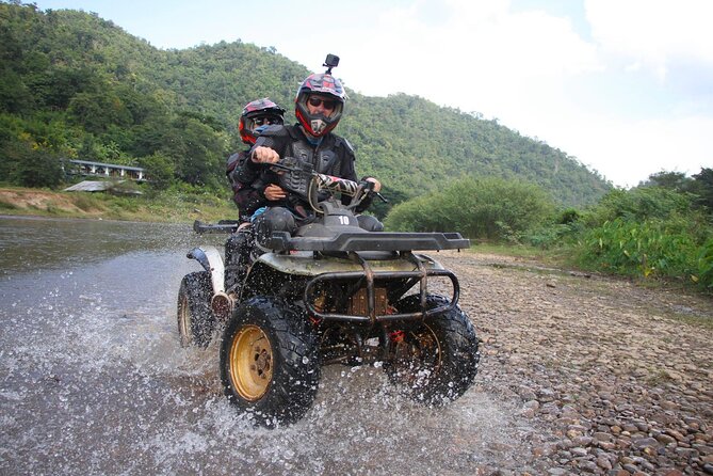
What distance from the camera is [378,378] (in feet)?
14.0

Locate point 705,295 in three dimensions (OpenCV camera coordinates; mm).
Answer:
(6672, 1092, 10117)

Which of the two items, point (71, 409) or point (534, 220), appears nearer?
point (71, 409)

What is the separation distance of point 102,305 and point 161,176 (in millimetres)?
56432

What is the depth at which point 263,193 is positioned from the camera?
15.0ft

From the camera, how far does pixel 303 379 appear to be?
301 cm

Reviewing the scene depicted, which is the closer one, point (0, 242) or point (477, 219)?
point (0, 242)

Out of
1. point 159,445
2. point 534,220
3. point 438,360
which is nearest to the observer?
point 159,445

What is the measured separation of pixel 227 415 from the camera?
338cm

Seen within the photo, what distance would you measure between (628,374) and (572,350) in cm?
84

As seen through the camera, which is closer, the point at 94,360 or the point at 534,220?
the point at 94,360

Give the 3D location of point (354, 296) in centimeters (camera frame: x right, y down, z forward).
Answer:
(-1, 37, 341)

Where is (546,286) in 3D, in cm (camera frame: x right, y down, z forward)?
(405, 103, 1127)

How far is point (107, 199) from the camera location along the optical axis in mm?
42156

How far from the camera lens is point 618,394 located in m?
4.28

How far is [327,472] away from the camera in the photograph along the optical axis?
288 centimetres

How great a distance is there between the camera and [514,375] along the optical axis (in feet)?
15.5

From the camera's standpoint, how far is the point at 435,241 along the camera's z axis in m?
3.33

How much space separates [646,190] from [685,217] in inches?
165

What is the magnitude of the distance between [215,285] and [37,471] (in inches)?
84.3

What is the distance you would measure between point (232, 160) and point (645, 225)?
1398cm

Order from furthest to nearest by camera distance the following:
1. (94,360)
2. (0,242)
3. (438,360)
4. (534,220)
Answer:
(534,220)
(0,242)
(94,360)
(438,360)

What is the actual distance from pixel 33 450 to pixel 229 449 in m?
1.07
